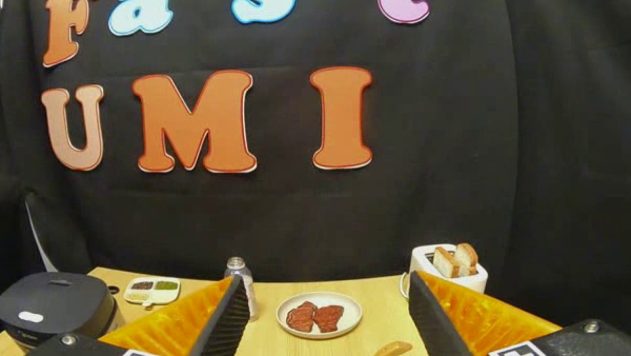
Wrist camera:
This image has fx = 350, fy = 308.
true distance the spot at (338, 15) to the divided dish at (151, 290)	98.6 centimeters
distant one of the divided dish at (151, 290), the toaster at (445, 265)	The divided dish
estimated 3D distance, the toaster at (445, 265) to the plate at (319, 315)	30.3 centimeters
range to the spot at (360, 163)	86.3 centimeters
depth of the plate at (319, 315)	70.0 centimeters
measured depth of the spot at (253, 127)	83.7 centimeters
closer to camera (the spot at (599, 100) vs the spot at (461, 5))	The spot at (599, 100)
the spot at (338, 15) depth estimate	77.8 centimeters
